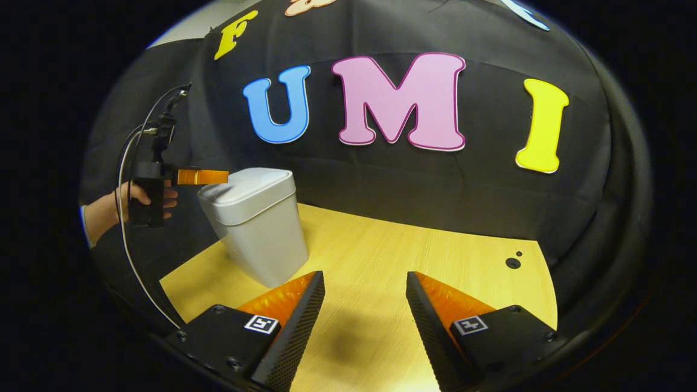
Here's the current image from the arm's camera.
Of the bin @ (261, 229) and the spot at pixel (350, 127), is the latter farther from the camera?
Yes.
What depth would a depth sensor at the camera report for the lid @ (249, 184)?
Around 0.382 m.
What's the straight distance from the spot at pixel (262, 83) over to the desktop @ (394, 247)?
Around 0.833 m.
